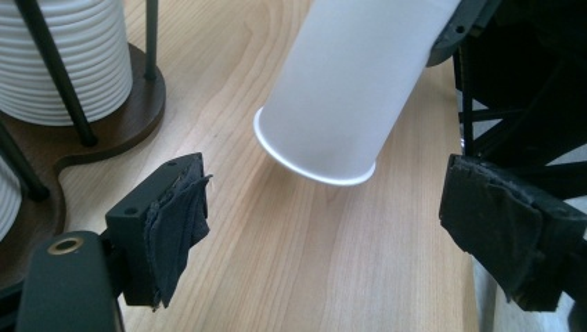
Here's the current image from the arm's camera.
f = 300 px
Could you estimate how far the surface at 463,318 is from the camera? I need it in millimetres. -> 207 mm from the camera.
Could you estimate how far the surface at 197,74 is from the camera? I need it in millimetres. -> 243 mm from the camera.
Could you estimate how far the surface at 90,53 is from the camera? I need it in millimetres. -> 148 mm from the camera.
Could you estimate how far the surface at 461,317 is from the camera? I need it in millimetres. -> 207 mm from the camera.
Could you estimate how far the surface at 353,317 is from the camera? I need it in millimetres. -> 183 mm from the camera.
